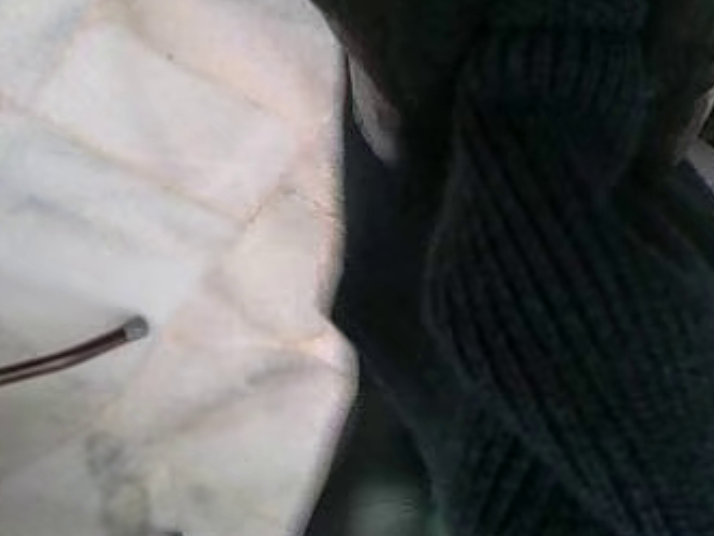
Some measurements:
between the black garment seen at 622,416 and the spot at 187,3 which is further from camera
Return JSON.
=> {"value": "spot at 187,3"}
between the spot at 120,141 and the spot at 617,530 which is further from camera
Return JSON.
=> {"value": "spot at 120,141"}
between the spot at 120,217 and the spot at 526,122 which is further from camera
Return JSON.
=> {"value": "spot at 120,217"}
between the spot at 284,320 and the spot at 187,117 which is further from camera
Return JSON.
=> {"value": "spot at 284,320"}
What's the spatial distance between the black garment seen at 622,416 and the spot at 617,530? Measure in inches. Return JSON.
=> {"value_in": 0.4}
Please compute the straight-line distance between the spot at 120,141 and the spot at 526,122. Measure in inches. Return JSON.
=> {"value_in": 37.7}
